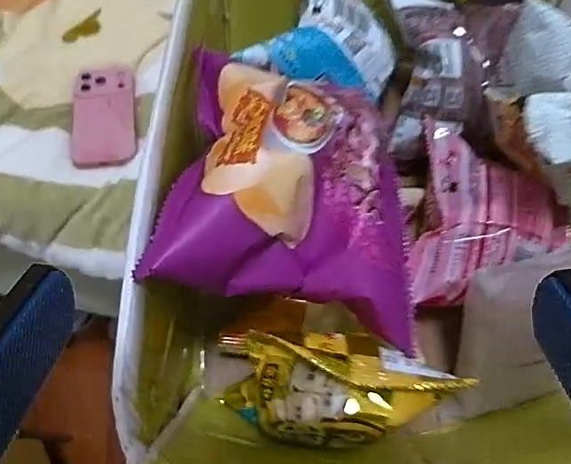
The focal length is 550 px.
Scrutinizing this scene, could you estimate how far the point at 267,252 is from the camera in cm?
19.8

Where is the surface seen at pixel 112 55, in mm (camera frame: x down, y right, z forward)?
(-200, -206, 592)

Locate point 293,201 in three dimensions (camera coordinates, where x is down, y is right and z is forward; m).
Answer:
(-0.011, 0.003, 0.196)

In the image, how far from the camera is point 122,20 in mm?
614

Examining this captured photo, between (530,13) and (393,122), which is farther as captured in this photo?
(393,122)

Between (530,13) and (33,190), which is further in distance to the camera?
(33,190)

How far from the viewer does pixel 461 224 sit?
0.269m

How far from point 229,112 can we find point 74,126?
376 millimetres

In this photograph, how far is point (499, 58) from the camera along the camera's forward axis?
285 mm

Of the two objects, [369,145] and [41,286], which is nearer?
[41,286]

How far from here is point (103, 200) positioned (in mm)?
510

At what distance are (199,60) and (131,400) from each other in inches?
6.15

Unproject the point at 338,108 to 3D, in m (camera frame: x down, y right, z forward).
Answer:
(-0.049, 0.021, 0.212)

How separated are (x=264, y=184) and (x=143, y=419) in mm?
94

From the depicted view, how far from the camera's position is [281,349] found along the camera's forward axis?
0.640ft

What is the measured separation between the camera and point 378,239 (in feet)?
0.673

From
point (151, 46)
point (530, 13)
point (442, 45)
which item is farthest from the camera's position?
point (151, 46)

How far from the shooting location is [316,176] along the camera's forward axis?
0.666ft

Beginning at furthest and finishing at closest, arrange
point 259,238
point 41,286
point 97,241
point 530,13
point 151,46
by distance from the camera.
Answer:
point 151,46 > point 97,241 > point 530,13 > point 259,238 > point 41,286

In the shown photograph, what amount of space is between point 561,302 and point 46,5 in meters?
0.701

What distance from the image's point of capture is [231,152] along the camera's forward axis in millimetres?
199

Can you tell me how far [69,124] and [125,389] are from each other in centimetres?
44.9

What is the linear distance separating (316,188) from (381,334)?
6.3 cm
